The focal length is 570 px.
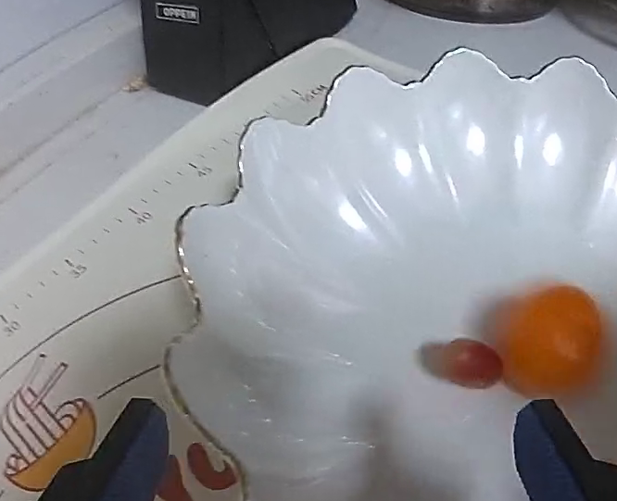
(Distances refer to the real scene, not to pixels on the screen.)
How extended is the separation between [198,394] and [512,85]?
0.225 meters

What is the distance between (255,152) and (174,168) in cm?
12.2

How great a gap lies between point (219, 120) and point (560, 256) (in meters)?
0.231

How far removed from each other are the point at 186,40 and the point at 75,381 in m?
0.239

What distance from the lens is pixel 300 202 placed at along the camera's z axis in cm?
25.5

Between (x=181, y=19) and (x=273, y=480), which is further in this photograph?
(x=181, y=19)

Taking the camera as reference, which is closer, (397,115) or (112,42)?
(397,115)

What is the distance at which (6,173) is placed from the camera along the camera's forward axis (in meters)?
0.368

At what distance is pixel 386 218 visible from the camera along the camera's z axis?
275mm

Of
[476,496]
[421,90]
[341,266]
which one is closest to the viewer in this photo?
[476,496]

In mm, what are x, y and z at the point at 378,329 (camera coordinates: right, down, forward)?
(30, 34, 245)

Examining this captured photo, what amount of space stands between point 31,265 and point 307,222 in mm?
168

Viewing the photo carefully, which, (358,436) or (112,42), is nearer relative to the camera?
(358,436)

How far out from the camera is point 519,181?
286 millimetres

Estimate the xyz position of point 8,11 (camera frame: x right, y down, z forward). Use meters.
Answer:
(-0.211, -0.166, 0.333)

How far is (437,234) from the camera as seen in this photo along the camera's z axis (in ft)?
0.909

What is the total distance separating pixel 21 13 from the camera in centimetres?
34.2

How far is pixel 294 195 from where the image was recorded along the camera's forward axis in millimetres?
253

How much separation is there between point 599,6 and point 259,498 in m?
0.543

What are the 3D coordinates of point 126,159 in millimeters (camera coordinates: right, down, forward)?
(-122, -61, 365)

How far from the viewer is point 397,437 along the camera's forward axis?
0.688 ft

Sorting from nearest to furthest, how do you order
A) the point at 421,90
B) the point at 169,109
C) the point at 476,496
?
the point at 476,496
the point at 421,90
the point at 169,109

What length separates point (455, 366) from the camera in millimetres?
228
